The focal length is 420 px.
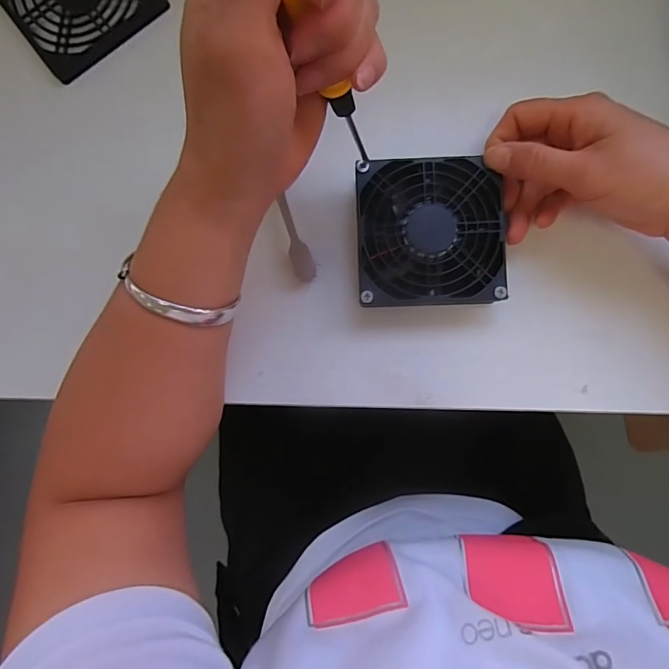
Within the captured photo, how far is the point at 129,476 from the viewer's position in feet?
0.787

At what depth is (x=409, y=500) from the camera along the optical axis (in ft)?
1.409

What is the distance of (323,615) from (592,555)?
163 millimetres

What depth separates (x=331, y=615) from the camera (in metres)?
0.231

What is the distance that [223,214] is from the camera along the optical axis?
19.1 centimetres

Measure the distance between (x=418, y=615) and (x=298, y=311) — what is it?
186 millimetres

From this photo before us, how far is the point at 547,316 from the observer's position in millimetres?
286

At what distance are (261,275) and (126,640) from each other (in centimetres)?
19.6

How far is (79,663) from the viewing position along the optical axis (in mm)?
178

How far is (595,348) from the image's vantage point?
282mm

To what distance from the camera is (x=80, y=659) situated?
179 millimetres

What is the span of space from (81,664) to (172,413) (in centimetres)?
10.6

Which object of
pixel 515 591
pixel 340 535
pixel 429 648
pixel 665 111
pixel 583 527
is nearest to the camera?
pixel 429 648

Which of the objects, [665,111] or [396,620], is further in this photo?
[665,111]

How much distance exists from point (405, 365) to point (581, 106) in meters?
0.187

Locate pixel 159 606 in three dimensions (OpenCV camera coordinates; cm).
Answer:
(-8.1, 12.6, 20.8)

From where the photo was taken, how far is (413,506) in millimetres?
423

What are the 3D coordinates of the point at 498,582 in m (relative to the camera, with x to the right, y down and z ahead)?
(0.097, 0.144, 0.251)

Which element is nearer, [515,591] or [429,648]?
[429,648]

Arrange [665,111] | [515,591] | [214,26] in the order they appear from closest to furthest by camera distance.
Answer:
[214,26] → [515,591] → [665,111]

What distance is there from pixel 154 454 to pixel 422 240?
7.87 inches

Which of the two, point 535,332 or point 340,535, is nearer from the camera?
point 535,332

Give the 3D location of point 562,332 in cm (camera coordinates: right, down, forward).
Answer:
(15.9, -0.2, 28.5)
